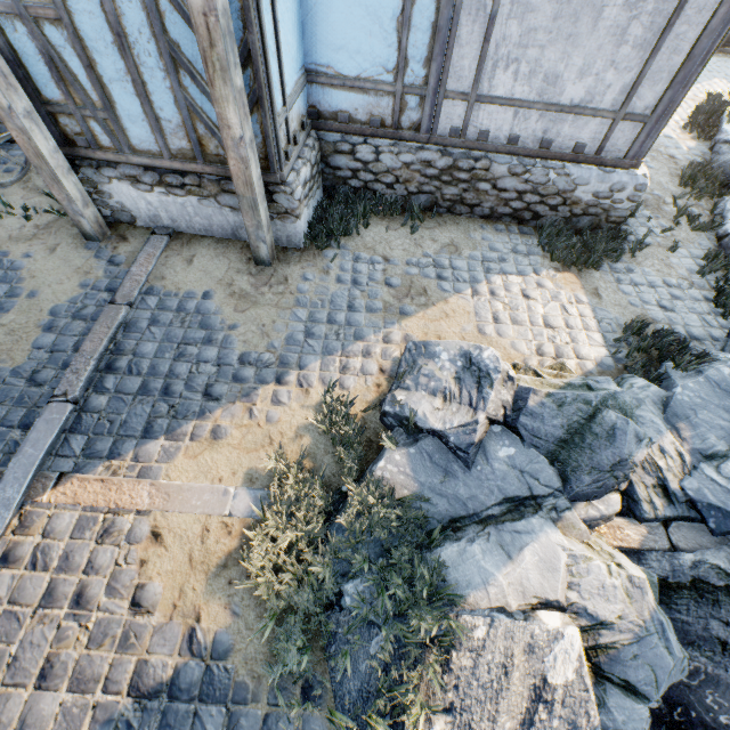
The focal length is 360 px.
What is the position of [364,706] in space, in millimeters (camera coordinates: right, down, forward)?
(-4, 2556, 2730)

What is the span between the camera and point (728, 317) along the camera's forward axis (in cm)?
525

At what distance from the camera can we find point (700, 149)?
8.05 metres

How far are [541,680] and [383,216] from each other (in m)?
6.04

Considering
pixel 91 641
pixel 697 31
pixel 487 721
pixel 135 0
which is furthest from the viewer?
pixel 697 31

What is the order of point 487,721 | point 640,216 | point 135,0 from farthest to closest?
point 640,216
point 135,0
point 487,721

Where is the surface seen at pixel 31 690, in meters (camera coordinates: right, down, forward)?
(-2.50, 2.44, 2.74)

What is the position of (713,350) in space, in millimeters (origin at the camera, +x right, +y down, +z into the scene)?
(4673, -191, 4895)

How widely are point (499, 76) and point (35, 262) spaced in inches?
270

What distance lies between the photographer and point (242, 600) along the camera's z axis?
311cm

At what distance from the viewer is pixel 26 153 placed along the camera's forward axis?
4.42 meters

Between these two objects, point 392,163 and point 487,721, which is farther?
point 392,163

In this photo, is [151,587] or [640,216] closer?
[151,587]

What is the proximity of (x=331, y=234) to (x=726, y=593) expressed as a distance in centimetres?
620

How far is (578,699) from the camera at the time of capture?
2.64 m

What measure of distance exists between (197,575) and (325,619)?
1.19 metres

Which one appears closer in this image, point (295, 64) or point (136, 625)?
point (136, 625)

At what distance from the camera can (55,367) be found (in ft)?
14.0

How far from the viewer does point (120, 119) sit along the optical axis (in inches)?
175

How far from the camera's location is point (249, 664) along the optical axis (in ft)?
9.46

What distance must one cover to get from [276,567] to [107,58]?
5523 millimetres

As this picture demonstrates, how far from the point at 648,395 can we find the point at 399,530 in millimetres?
3235

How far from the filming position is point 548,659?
8.88 feet
